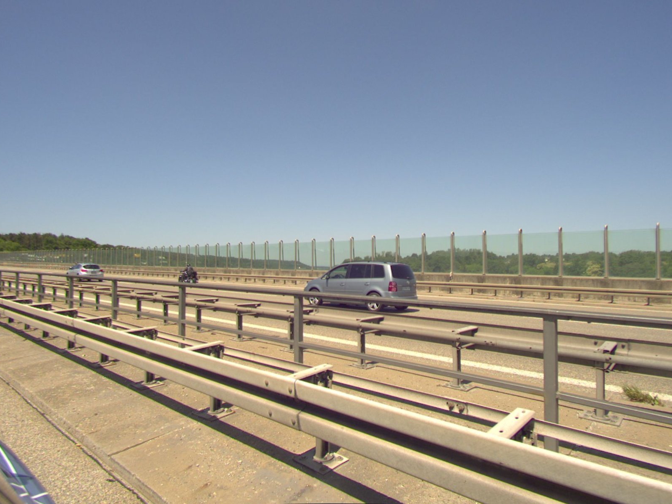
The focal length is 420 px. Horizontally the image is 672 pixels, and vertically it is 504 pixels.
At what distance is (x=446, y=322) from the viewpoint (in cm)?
1135

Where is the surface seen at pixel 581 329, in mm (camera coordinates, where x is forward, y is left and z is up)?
(10433, -6122, -1889)

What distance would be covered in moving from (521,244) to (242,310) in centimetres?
1949

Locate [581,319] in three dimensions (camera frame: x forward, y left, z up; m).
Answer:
(12.83, -7.53, -2.02)

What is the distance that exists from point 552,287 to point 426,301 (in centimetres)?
1263

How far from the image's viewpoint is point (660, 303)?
728 inches

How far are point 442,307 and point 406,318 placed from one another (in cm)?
108

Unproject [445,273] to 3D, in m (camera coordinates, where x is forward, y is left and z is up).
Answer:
(11.91, -3.12, -0.59)

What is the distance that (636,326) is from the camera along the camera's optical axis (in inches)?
443

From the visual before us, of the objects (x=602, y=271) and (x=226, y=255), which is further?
(x=226, y=255)

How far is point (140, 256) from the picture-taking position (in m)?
54.8

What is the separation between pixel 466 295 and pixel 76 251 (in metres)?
77.8

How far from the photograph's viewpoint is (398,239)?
2820 cm

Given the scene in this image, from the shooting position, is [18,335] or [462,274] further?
[462,274]

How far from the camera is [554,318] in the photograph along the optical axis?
12993mm

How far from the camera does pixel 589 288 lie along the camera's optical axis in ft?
66.8

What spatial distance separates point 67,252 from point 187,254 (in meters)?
42.1

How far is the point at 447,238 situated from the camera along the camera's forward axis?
25.7 meters

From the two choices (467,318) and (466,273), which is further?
(467,318)

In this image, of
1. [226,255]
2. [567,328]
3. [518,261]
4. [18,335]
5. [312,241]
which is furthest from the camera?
[226,255]

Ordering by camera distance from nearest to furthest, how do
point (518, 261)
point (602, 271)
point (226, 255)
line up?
point (602, 271) → point (518, 261) → point (226, 255)

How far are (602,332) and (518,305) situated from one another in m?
8.65

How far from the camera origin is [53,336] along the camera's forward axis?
7.45m
